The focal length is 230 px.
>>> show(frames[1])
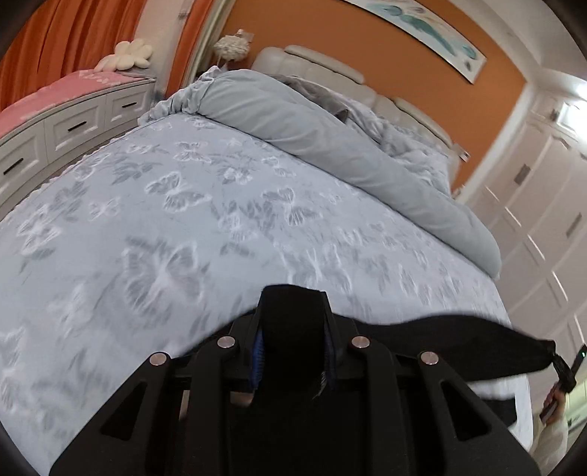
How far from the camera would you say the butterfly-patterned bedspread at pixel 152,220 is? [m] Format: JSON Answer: {"value_m": 0.329}
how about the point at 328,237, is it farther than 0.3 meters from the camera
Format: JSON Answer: {"value": true}
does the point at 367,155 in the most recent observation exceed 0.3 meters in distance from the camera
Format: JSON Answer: {"value": true}
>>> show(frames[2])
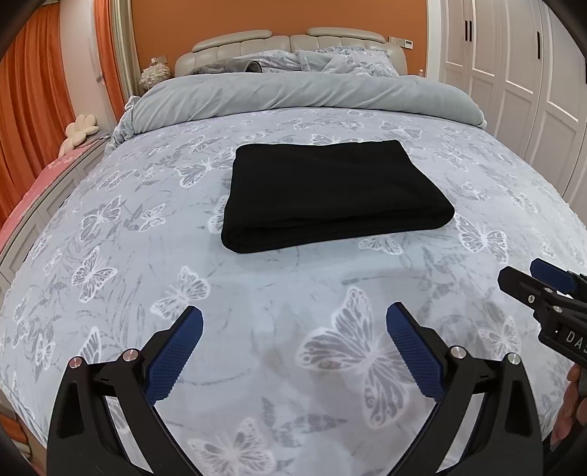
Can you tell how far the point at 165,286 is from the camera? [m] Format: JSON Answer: {"value_m": 0.240}
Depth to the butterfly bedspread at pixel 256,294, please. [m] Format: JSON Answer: {"value_m": 0.230}
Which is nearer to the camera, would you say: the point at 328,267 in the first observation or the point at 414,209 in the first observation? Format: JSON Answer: {"value": "point at 328,267 in the first observation"}
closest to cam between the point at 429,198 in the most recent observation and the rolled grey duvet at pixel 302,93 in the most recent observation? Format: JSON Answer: {"value": "point at 429,198 in the most recent observation"}
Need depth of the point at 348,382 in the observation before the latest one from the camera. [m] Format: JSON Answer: {"value_m": 0.062}
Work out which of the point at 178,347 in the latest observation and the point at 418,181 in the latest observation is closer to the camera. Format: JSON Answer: {"value": "point at 178,347 in the latest observation"}
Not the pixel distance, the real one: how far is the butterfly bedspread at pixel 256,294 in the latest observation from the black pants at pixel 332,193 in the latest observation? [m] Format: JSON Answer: {"value_m": 0.143}
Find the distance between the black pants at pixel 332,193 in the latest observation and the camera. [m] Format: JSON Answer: {"value_m": 0.265}
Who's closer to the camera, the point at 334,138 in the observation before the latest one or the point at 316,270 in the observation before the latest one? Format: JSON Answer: {"value": "point at 316,270 in the observation before the latest one"}
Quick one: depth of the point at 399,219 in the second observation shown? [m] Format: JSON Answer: {"value_m": 0.265}
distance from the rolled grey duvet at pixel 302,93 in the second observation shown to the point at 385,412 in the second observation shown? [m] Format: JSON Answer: {"value_m": 0.921}
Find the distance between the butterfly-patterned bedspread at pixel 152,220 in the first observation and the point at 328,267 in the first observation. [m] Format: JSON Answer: {"value_m": 0.325}
